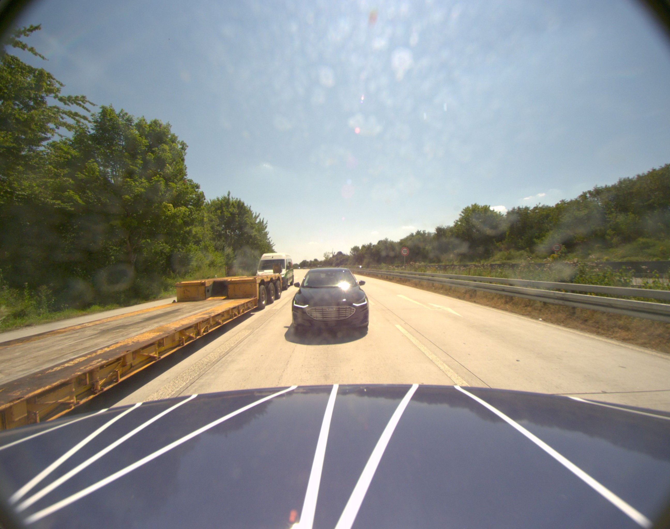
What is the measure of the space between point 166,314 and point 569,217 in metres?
33.8

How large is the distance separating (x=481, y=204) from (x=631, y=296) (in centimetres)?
3937

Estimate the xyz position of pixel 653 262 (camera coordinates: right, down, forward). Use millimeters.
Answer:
(20080, -308, 14883)

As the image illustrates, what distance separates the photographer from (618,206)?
20.2 metres

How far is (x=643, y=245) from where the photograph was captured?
651 inches

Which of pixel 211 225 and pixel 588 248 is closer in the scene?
pixel 588 248

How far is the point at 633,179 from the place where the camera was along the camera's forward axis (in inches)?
770

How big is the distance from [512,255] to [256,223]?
39563 millimetres

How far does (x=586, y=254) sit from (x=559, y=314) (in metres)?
20.4

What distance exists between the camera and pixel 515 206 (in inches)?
1155

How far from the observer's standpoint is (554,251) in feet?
70.2

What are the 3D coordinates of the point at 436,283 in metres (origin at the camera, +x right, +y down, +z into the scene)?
(5.40, 0.90, 12.73)

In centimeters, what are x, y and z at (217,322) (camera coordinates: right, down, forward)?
(-266, 124, 526)

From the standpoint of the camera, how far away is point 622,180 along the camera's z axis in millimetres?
19763

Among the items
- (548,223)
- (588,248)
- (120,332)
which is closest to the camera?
(120,332)

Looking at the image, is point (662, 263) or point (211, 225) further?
point (211, 225)

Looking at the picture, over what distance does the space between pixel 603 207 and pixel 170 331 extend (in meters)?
33.0

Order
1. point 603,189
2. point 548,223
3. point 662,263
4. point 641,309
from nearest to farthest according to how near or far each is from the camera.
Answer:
1. point 641,309
2. point 662,263
3. point 603,189
4. point 548,223

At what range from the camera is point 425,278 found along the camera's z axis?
16.6 meters

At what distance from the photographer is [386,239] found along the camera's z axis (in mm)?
75188

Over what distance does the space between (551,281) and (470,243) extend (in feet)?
110

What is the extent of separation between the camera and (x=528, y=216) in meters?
27.7

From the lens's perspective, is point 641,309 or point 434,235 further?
point 434,235
